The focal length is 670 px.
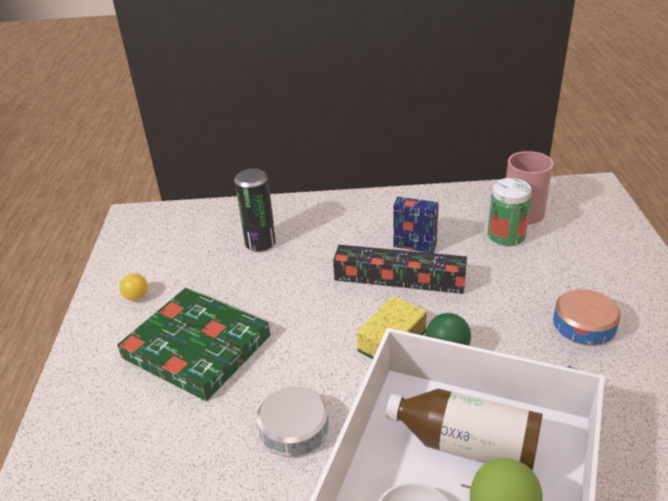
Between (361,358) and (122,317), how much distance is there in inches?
14.52

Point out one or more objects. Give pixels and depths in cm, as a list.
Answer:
- bottle (469, 425): 73.5 cm
- ball (449, 329): 86.8 cm
- can (586, 317): 90.3 cm
- sponge (392, 319): 91.1 cm

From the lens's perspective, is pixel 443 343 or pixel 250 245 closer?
pixel 443 343

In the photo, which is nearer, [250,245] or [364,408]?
[364,408]

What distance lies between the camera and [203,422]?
2.752 feet

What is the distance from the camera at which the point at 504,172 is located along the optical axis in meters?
1.669

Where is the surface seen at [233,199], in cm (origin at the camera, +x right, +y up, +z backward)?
(-18.8, 9.4, -125.1)

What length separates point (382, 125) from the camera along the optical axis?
1.579 metres

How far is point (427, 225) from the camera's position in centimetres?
106.0

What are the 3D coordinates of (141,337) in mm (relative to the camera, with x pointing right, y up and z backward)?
(-266, -121, -925)

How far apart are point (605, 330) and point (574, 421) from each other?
0.482 feet

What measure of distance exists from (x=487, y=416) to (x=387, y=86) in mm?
962

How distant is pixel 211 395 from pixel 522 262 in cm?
52.3

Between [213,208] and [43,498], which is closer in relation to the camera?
[43,498]

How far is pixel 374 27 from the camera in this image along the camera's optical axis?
1.439 meters

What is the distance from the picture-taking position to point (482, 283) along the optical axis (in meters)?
1.024

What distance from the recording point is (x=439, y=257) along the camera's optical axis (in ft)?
3.319

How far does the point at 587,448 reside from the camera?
756mm
